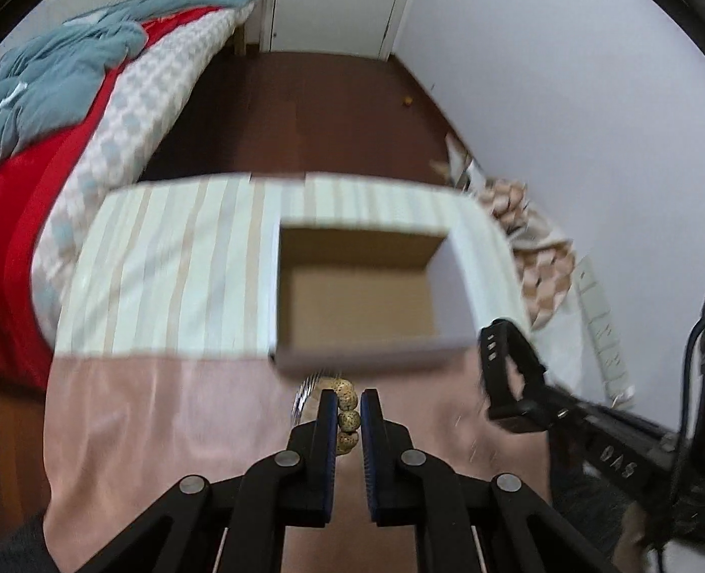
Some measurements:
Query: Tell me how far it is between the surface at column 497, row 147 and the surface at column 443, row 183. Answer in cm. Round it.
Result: 28 cm
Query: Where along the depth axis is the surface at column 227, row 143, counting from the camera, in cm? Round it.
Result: 104 cm
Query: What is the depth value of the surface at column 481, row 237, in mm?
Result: 403 mm
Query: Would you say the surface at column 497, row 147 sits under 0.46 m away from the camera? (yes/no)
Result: no
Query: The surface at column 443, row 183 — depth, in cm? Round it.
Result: 117 cm
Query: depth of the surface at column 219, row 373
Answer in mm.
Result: 253 mm
